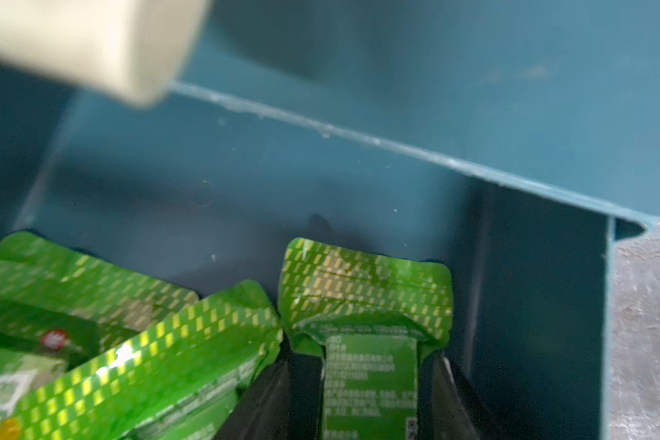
**Should the end effector go left or right so it's aligned with the green cookie packet seen at [40, 294]?**
left

**In the wrist camera image, does the gripper need to move up or down to point straight at the green cookie packet seen at [40, 294]?**
up

**How far should I advance the hand so its fingertips are level with the green cookie packet seen at [40, 294]? Answer in cm. Number only.**
2.0

